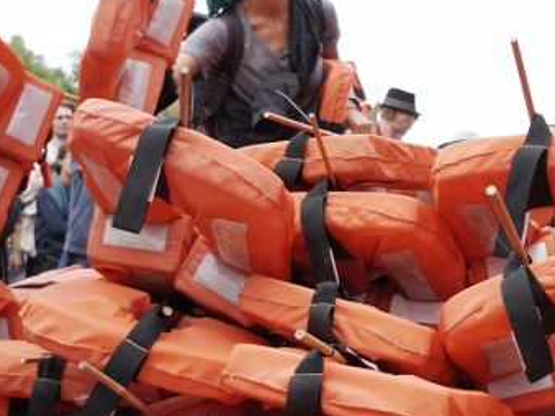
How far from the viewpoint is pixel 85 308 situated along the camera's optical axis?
233cm

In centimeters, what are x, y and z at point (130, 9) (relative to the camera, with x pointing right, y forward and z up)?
(-49, 291, 66)

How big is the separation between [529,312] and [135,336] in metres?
1.02

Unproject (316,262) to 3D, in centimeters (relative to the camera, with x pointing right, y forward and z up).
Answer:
(11, 239, -16)

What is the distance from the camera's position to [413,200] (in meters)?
2.37

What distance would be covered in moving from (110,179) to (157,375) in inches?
22.1

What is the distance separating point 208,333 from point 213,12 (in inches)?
66.3

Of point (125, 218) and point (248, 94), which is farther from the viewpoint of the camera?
point (248, 94)

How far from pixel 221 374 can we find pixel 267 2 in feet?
6.25

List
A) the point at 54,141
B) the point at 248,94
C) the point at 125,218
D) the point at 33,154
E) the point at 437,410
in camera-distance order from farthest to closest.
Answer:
the point at 54,141, the point at 248,94, the point at 33,154, the point at 125,218, the point at 437,410

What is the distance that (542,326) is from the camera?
186 centimetres

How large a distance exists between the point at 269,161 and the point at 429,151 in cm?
52

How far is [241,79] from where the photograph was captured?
353 centimetres

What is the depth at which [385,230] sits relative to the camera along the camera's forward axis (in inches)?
90.4

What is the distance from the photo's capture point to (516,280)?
1870 millimetres

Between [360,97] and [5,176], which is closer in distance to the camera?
[5,176]

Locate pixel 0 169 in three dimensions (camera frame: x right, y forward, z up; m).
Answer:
(-0.86, 2.65, 0.11)

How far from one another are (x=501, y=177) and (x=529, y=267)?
0.33 metres

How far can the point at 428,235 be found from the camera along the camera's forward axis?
2311 mm

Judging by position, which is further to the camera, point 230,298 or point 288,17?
point 288,17

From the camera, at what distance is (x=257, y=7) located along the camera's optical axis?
141 inches

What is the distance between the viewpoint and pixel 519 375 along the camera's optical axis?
2.02 m

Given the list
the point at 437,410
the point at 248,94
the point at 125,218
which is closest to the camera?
the point at 437,410
